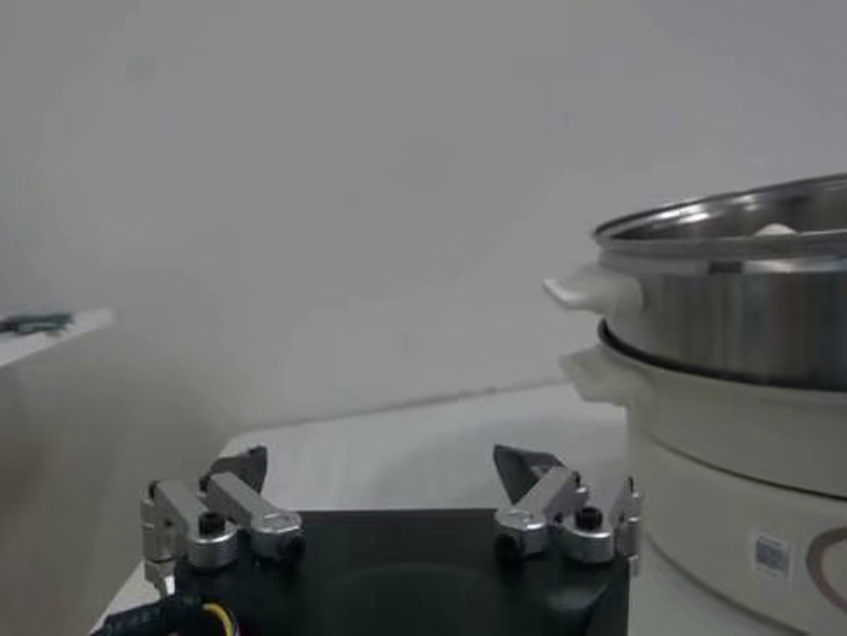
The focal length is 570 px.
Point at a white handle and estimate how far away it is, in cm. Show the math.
Location: (598, 291)
Opposite edges: (547, 290), (640, 290)
Span in the image = 640 - 547 = 93 px
Actual span ~ 5.6 cm
Depth = focal length * actual span / span in the image = 570 * 5.6 / 93 = 34.3 cm
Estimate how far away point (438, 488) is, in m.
0.535
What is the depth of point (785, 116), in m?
0.648
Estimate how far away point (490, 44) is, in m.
0.661
